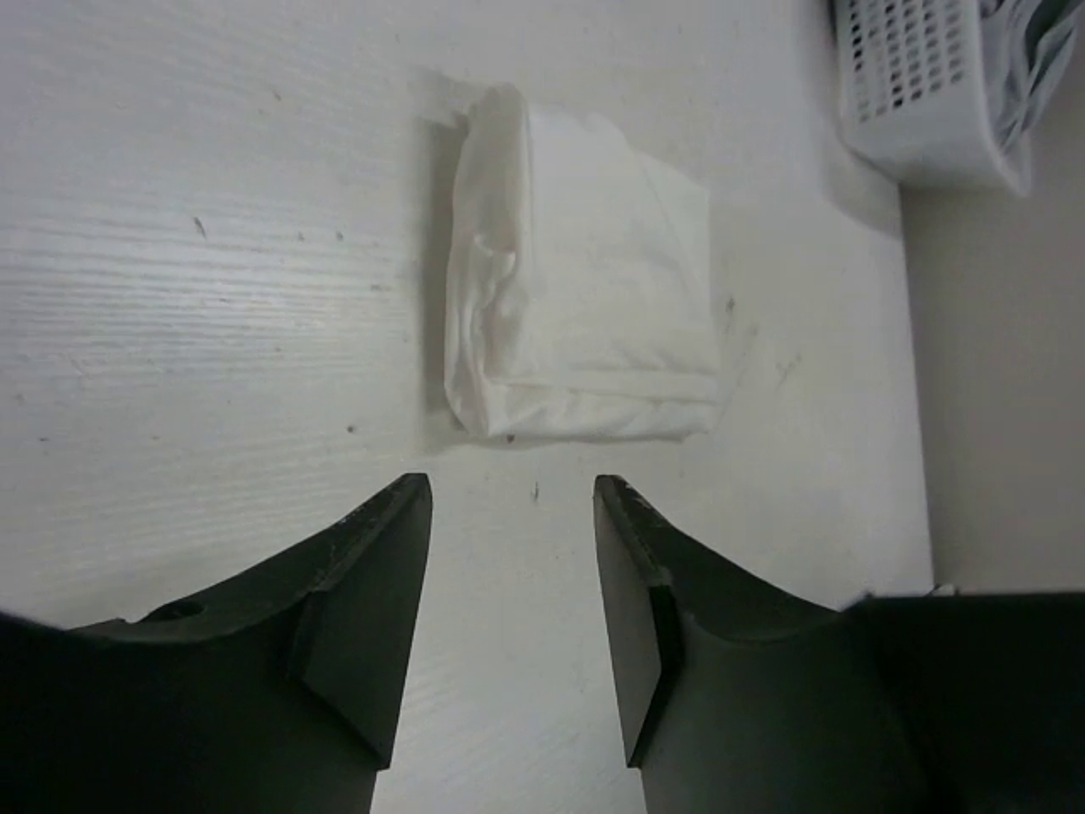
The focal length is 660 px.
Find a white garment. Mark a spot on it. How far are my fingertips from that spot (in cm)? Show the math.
Where the fingertips would meet: pixel (508, 490), depth ≈ 14.9 cm
White garment: pixel (582, 331), depth ≈ 26.5 cm
Forward = object depth - fingertip depth = 26.5 - 14.9 = 11.6 cm
Right of the fingertips ≈ 2.6 cm
Down from the fingertips ≈ -5.1 cm
Total distance = √(forward² + right² + down²) = √(11.6² + 2.6² + (-5.1)²) = 12.9 cm
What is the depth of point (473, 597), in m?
0.245
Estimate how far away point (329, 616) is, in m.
0.083
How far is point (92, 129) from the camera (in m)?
0.166
